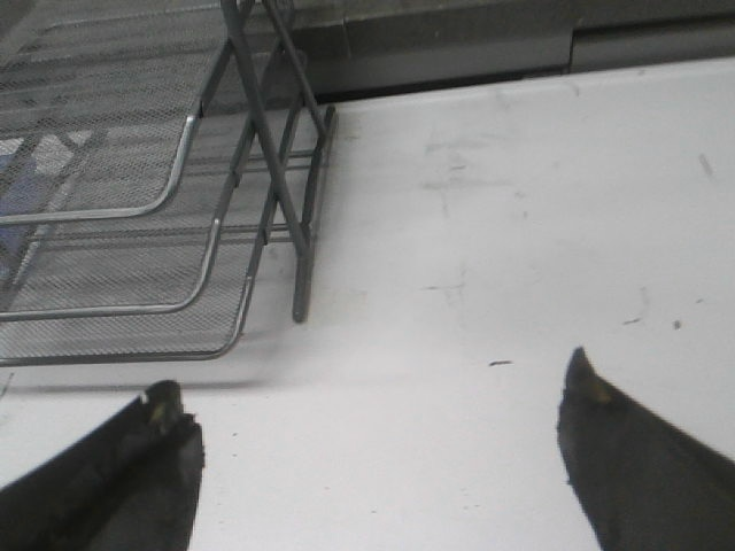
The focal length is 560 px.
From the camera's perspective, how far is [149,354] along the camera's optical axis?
0.40 meters

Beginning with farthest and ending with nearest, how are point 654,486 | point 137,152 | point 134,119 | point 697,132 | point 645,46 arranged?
point 645,46 → point 697,132 → point 134,119 → point 137,152 → point 654,486

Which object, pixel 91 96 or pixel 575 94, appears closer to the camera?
pixel 91 96

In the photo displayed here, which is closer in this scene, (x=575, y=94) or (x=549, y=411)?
(x=549, y=411)

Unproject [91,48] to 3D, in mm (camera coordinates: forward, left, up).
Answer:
(464, 222, 174)

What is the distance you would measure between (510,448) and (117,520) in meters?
0.31

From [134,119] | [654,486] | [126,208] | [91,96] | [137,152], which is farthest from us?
[91,96]

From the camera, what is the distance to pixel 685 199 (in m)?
0.46

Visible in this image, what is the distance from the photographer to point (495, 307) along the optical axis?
42.6 centimetres

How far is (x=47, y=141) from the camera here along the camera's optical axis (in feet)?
1.26

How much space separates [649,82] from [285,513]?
0.52 metres

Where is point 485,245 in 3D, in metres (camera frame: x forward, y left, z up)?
(0.467, -0.100, 0.014)

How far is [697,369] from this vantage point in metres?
0.37

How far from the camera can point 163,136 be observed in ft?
1.17

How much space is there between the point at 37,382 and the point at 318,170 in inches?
11.64

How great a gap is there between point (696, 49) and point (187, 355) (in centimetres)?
56.0

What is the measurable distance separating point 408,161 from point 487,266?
0.503ft

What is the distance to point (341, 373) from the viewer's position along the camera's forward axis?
0.41 metres

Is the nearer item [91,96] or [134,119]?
[134,119]

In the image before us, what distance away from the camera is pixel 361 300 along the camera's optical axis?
1.486 feet

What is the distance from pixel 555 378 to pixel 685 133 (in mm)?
281

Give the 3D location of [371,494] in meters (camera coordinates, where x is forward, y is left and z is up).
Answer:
(0.354, -0.005, -0.144)

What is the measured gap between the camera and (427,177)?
20.92 inches
